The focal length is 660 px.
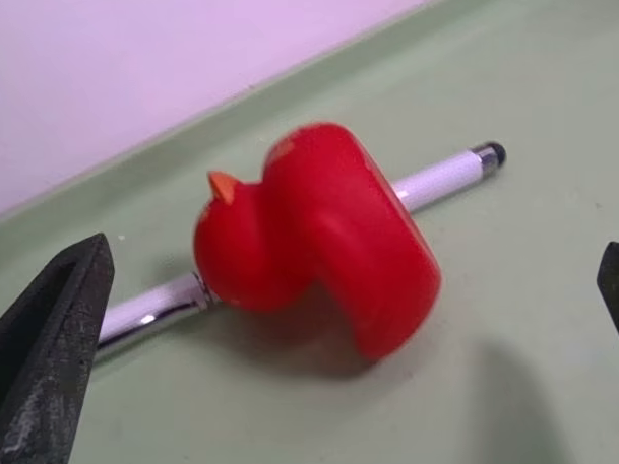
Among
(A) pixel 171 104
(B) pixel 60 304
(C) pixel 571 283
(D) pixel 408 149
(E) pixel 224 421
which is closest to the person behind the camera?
(B) pixel 60 304

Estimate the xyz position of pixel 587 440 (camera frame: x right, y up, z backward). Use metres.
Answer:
(0.058, -0.043, -0.133)

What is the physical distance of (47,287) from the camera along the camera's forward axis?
0.329ft

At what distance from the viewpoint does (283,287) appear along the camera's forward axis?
5.35 inches

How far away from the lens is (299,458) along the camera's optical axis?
0.431ft

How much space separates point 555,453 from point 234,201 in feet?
0.274

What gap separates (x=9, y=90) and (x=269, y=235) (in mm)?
144

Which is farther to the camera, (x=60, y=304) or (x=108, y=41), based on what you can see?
(x=108, y=41)

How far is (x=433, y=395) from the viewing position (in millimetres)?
141

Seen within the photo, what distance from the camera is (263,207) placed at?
0.132m

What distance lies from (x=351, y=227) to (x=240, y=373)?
0.045 meters

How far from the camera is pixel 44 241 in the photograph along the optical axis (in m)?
0.172

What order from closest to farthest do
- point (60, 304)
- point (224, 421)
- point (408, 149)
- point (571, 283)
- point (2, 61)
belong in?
point (60, 304), point (224, 421), point (571, 283), point (408, 149), point (2, 61)

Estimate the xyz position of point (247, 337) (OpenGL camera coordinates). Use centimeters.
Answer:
(-1.4, -2.5, -15.1)

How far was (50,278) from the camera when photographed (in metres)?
0.102

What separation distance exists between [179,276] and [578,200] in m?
0.109

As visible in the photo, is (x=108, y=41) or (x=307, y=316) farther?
(x=108, y=41)

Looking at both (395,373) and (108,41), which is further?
(108,41)

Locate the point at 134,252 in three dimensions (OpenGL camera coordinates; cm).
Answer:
(-4.5, -0.6, -17.0)

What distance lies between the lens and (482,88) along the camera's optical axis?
0.706ft

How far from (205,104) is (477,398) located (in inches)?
5.15

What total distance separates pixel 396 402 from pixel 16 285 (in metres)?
0.098

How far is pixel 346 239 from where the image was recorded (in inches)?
4.88
